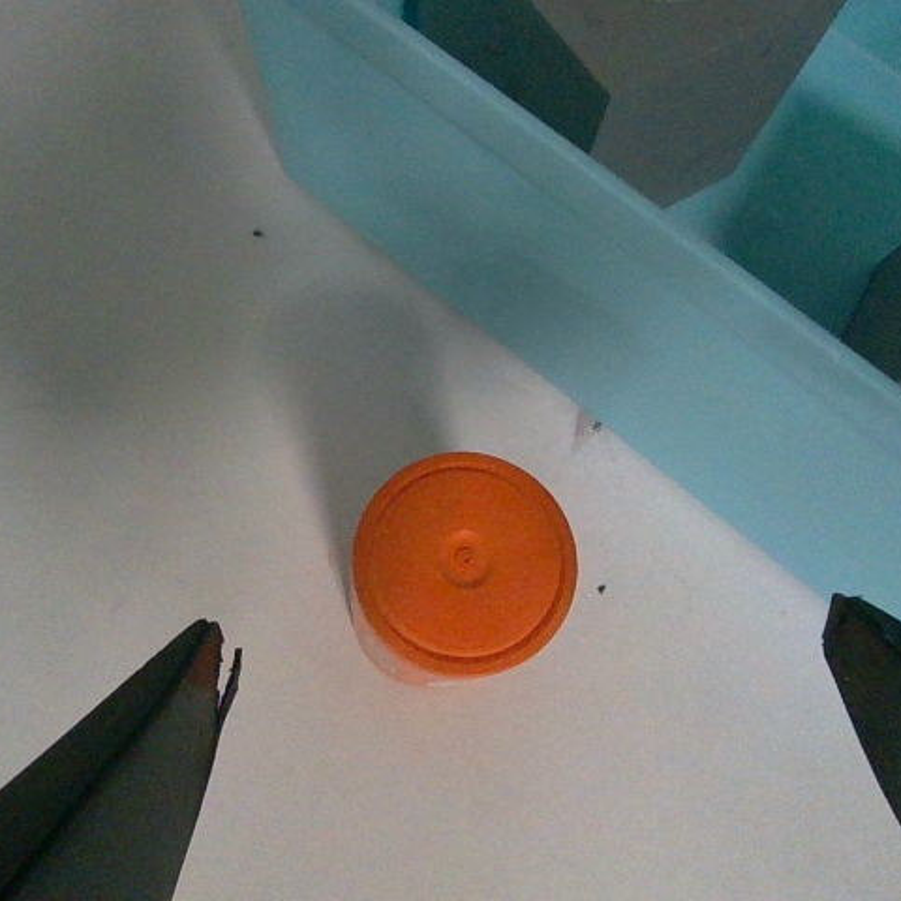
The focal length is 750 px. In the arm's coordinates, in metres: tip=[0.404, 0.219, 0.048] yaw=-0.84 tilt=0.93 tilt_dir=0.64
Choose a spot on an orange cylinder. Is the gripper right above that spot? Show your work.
Orange cylinder: at (462, 565)
Where the gripper would land: (443, 671)
Error right in the image ≈ 0.004 m
Error up in the image ≈ 0.021 m
Image right, in the arm's axes = (cos(yaw), sin(yaw)) = (cos(-0.84), sin(-0.84)) = (0.667, -0.745)
Image up, in the arm's axes = (-sin(yaw), cos(yaw)) = (0.745, 0.667)
Move = error right × image right + error up × image up = 0.004 × (0.667, -0.745) + 0.021 × (0.745, 0.667) = (0.018, 0.011) m
New position = tip + move = (0.404, 0.219) + (0.018, 0.011) = (0.422, 0.230) m
Length of the move = √(0.018² + 0.011²) = 0.021 m
Lined up (within 0.02 m)? 0.021 ≥ 0.02, so no
